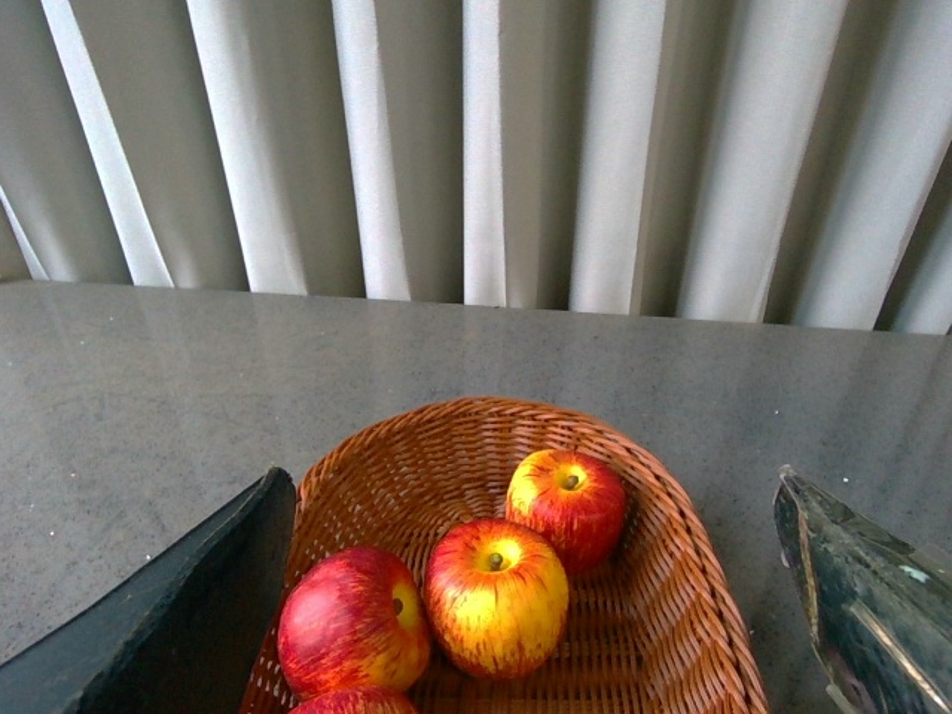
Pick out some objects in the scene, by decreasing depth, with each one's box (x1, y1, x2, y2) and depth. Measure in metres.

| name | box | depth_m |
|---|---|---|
| white curtain | [0, 0, 952, 335] | 0.577 |
| red yellow apple | [506, 449, 625, 574] | 0.333 |
| brown wicker basket | [241, 397, 768, 714] | 0.311 |
| red yellow apple | [424, 519, 568, 678] | 0.275 |
| red yellow apple | [277, 546, 431, 701] | 0.252 |

